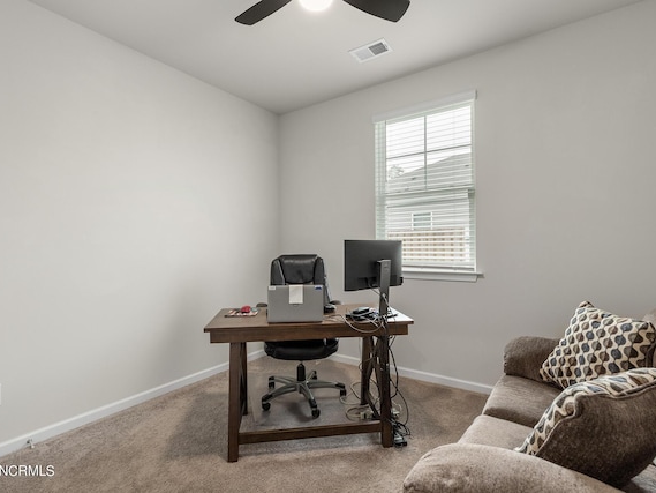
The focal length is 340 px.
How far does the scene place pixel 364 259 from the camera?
2.06m

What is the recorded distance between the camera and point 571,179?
2408 millimetres

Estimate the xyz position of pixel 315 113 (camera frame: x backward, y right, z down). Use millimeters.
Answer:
(-3705, -141, -1454)

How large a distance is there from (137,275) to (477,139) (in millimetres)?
2937

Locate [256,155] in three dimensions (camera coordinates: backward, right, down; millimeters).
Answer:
(-3729, -794, -1009)

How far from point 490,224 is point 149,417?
2949 mm

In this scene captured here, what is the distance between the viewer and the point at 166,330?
2.85 meters

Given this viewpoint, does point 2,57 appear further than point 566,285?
No

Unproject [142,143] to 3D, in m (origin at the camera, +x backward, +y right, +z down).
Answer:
(-2.68, -1.49, -0.82)

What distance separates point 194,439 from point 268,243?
7.08ft

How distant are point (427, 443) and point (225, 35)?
10.1 feet

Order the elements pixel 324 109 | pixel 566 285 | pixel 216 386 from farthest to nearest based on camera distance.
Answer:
pixel 324 109, pixel 216 386, pixel 566 285

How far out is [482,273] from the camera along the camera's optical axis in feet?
9.02

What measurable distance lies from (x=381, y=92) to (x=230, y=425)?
3.02m

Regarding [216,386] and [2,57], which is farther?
[216,386]

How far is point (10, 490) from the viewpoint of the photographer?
5.48 ft

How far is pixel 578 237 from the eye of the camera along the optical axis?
239 centimetres

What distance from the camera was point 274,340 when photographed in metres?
1.97

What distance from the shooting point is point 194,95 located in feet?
10.1

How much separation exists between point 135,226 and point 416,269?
7.83 ft

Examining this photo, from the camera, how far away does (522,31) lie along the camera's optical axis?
2487 millimetres

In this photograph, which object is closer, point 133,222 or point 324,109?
point 133,222

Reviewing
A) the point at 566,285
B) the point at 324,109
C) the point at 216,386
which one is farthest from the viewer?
the point at 324,109
